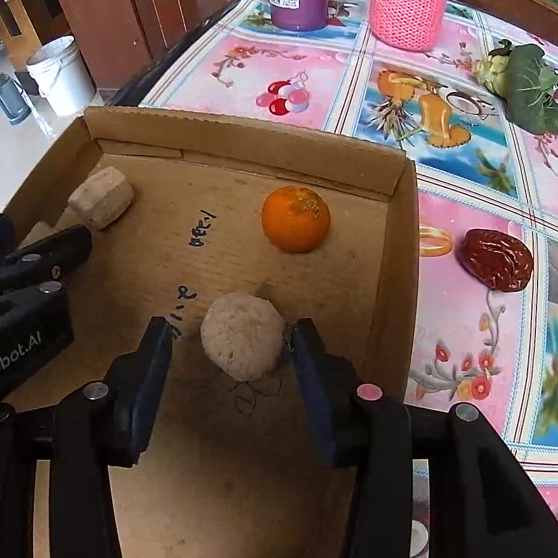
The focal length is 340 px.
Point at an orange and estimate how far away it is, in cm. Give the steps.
Location: (295, 219)
Edge pixels: (261, 219), (331, 219)
Size in pixels = 331 - 261 = 70 px
Physical size ~ 3.3 cm
Depth = focal length * physical size / size in pixels = 340 * 3.3 / 70 = 16.0 cm
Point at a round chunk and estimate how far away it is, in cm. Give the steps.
Location: (243, 336)
Edge pixels: (212, 303), (276, 367)
Size in pixels = sqrt((276 - 212)**2 + (367 - 303)**2) = 91 px
Physical size ~ 3.3 cm
Depth = focal length * physical size / size in pixels = 340 * 3.3 / 91 = 12.3 cm
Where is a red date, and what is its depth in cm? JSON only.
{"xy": [497, 260], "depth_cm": 12.9}
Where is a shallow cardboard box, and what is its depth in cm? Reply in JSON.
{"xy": [251, 144], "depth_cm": 17.6}
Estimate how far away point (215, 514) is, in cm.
10.6
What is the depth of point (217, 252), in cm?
17.0
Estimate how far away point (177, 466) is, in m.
0.119
